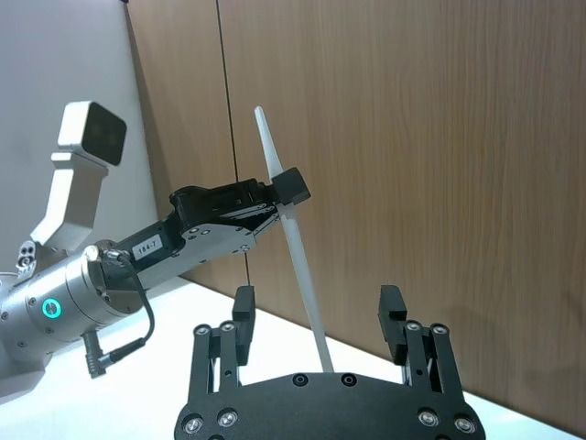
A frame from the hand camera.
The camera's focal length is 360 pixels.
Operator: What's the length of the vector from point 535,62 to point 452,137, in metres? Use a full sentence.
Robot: In the real scene, point 535,62 and point 452,137 are separated by 0.09 metres, point to point.
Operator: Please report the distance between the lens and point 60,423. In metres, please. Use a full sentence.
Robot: In camera coordinates, point 60,423 has a depth of 0.45 metres.
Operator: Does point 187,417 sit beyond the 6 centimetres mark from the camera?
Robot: Yes
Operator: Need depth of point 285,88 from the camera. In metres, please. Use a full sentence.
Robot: Looking through the camera, point 285,88 is about 0.53 metres away.
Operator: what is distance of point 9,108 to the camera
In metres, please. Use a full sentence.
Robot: In this image, the depth of point 9,108 is roughly 0.68 metres.
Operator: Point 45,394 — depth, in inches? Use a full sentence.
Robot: The depth of point 45,394 is 20 inches.
